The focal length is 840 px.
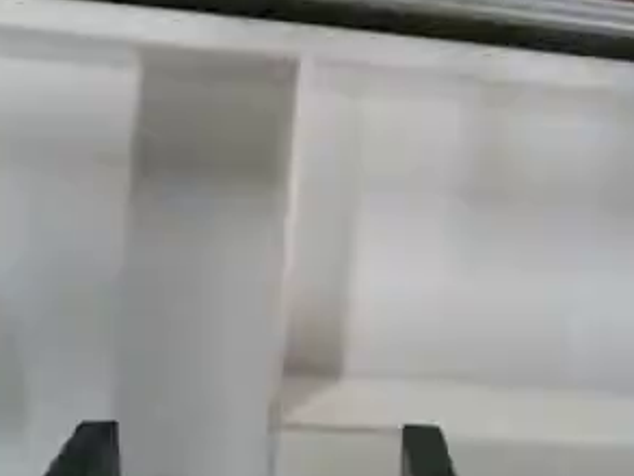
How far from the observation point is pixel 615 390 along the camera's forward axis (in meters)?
0.19

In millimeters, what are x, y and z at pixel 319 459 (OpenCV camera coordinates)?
(0, 48, 187)

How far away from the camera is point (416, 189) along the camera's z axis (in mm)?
182

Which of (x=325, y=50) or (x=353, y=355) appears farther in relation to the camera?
(x=353, y=355)

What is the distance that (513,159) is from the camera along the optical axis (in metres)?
0.18

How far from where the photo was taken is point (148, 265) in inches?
7.09

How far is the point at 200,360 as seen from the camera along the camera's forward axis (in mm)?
183

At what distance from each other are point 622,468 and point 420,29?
11.5cm

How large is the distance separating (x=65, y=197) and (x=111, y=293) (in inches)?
0.88

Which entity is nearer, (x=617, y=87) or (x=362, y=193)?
(x=617, y=87)

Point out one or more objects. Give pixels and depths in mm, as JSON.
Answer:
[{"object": "cream-white partition", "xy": [520, 243], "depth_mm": 187}]

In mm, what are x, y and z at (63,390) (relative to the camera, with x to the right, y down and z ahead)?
(-54, 32, 180)

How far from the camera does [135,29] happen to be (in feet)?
0.47

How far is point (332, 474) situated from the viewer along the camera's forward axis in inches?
7.41

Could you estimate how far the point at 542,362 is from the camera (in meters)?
0.19

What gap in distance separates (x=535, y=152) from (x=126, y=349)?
0.10 m

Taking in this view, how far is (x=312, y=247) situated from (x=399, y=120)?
33 millimetres
